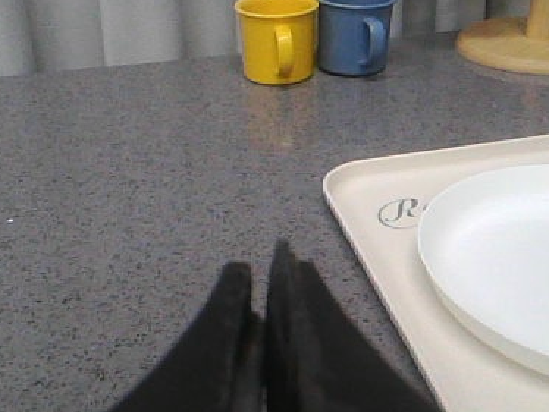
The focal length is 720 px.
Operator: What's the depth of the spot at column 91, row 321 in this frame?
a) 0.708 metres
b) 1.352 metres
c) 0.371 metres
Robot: c
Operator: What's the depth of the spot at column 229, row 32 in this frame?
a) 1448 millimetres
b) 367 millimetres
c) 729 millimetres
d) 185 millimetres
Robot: c
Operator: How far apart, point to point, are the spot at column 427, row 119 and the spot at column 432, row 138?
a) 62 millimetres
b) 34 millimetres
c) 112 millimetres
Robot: b
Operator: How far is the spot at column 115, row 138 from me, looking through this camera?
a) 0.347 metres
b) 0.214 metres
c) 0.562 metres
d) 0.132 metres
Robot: c
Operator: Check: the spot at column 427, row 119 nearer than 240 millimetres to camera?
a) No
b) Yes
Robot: a
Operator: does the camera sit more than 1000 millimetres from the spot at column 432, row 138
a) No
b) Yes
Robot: a
